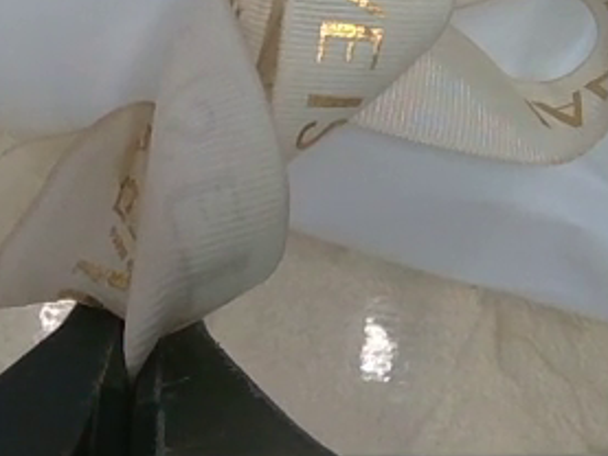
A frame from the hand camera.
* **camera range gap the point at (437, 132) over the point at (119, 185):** 29 mm
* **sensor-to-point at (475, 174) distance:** 157 mm
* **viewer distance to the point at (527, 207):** 164 mm
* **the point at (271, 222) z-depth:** 106 mm
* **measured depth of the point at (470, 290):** 219 mm
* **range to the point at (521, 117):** 145 mm
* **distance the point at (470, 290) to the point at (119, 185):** 126 mm
